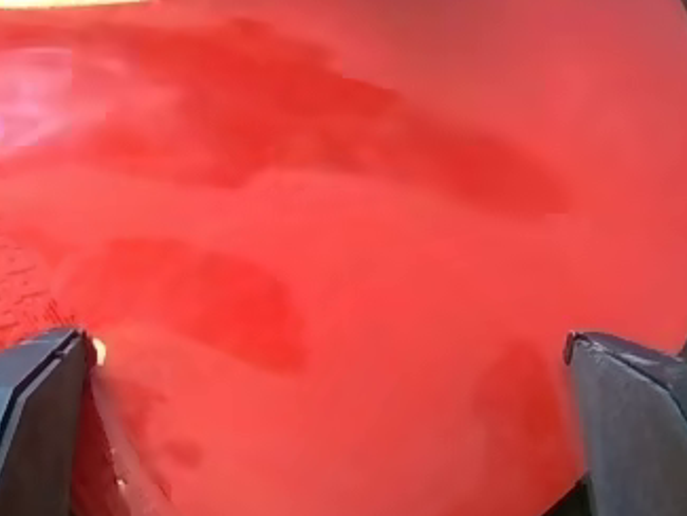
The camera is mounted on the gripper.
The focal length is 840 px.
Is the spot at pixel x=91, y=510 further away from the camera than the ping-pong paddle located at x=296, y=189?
No
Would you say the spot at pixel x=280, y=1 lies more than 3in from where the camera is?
Yes
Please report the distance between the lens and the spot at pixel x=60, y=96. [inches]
4.8in
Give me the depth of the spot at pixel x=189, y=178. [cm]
12.3cm
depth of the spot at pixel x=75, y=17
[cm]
12.8cm
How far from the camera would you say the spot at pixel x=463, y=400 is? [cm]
12.0cm
